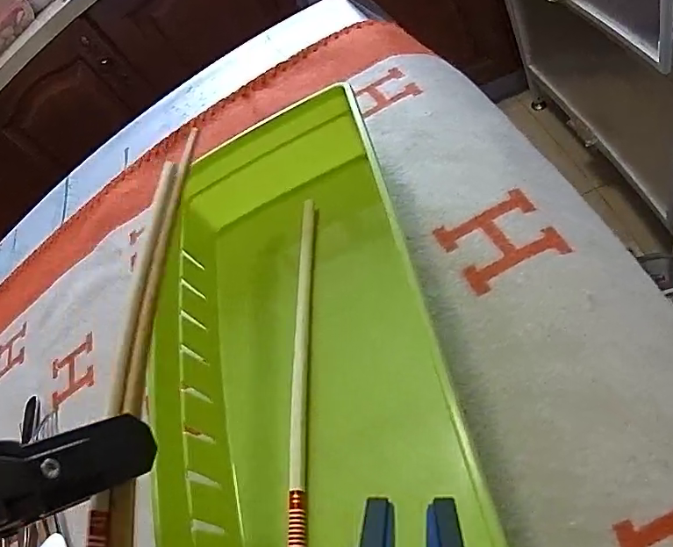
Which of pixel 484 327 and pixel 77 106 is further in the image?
pixel 77 106

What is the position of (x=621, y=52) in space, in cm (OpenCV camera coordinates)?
(39.3, -34.2, 65.5)

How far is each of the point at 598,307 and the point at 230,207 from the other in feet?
0.68

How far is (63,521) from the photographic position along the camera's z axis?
0.843ft

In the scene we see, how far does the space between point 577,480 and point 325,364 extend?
0.12m

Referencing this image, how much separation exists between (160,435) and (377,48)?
0.981 feet

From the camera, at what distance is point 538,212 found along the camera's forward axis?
225 millimetres

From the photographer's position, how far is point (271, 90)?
39.6cm

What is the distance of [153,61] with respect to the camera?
98.6 centimetres

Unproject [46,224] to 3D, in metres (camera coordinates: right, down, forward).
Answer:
(-0.295, -0.062, 0.491)

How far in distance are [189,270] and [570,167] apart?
0.94m

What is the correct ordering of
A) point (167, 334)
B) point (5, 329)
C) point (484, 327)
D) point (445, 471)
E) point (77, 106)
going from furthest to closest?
point (77, 106) > point (5, 329) > point (167, 334) > point (484, 327) > point (445, 471)

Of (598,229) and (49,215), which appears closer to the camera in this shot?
(598,229)

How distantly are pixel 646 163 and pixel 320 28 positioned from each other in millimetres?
600

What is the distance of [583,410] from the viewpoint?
0.17 meters

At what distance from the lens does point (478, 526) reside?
159 millimetres

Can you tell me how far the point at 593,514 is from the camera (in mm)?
147

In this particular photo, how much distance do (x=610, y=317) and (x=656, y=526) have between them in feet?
0.26

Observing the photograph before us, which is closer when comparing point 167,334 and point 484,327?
point 484,327

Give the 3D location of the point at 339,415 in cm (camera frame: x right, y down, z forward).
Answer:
(0.1, 5.7, 21.0)

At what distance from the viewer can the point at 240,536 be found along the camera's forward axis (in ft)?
0.64

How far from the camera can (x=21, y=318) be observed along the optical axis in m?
0.41

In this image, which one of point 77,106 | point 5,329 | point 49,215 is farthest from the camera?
point 77,106
